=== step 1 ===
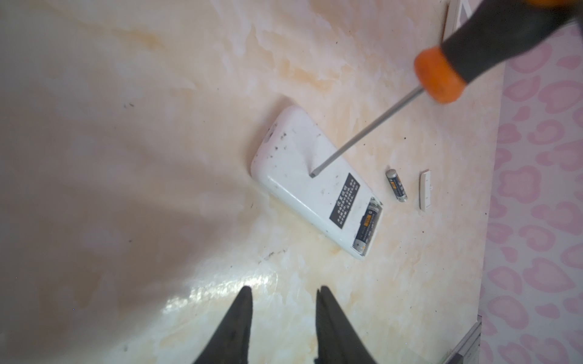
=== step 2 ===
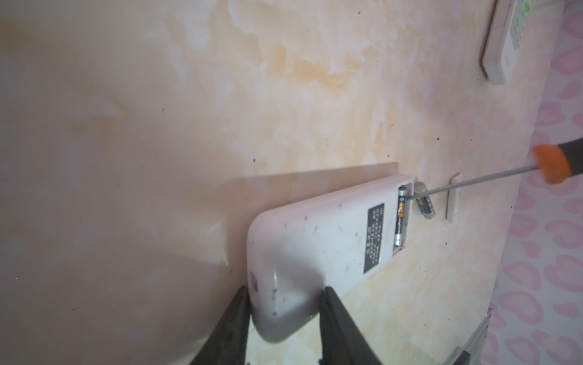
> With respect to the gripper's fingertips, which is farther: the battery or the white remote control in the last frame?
The white remote control.
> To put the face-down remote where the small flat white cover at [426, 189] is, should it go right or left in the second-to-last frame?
Right.
